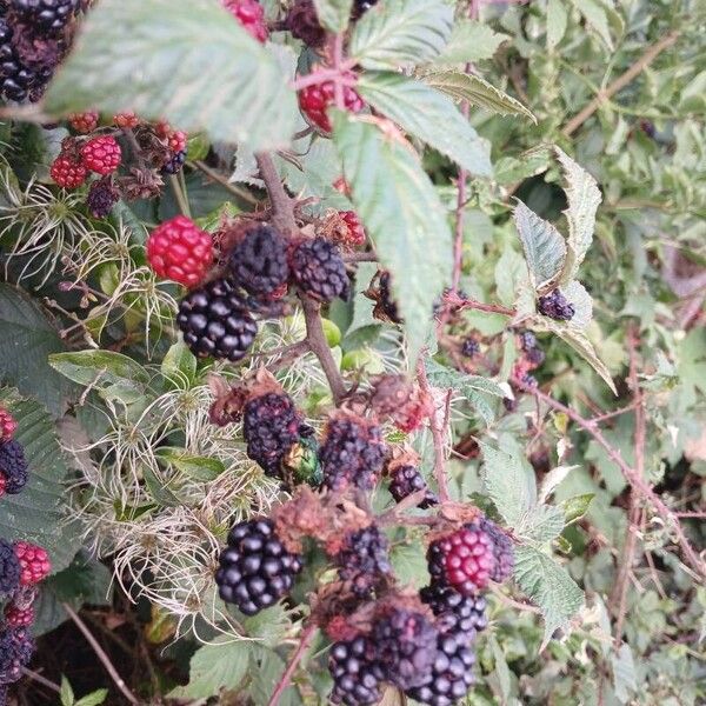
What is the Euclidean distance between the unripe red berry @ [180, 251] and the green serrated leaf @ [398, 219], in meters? approx. 0.06 meters
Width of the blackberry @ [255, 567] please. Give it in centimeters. approx. 2 centimeters
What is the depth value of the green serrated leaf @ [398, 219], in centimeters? approx. 25 centimeters
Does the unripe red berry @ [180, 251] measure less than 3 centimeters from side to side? yes
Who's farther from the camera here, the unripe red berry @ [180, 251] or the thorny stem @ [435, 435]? the thorny stem
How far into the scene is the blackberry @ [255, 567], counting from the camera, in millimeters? approx. 270 millimeters
